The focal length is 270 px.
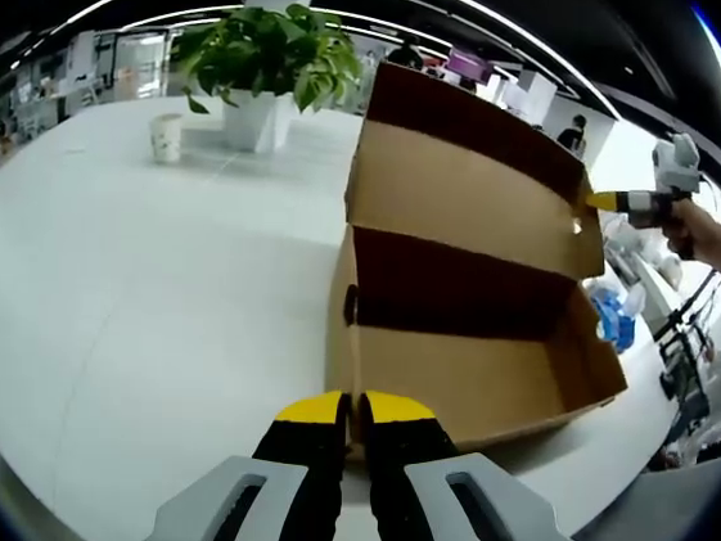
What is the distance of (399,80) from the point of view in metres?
0.202

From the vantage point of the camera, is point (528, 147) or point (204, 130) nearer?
point (528, 147)

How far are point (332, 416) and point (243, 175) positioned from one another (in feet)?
1.369

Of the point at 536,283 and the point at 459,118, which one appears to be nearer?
the point at 459,118

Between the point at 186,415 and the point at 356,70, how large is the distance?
0.623 meters

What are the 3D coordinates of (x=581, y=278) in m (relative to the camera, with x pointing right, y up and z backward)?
(0.282, -0.009, -0.262)

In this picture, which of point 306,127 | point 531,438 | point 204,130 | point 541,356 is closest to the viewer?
point 531,438

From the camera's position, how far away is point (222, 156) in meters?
0.436

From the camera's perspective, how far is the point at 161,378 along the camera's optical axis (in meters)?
0.160

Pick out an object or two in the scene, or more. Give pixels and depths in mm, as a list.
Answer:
- white table (129,287): 201 mm
- potted plant (267,55): 308 mm
- paper cup (167,135): 342 mm
- brown cardboard shoe box (476,377): 233 mm

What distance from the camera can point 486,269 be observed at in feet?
0.778

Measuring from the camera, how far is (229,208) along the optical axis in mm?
328

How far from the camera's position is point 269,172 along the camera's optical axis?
423mm

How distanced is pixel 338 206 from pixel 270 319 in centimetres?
22.2

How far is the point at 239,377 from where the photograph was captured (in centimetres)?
18.6

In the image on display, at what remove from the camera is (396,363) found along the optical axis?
0.227 metres

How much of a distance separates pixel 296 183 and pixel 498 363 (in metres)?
0.385

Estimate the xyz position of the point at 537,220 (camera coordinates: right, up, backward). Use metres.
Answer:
(0.208, 0.059, -0.266)
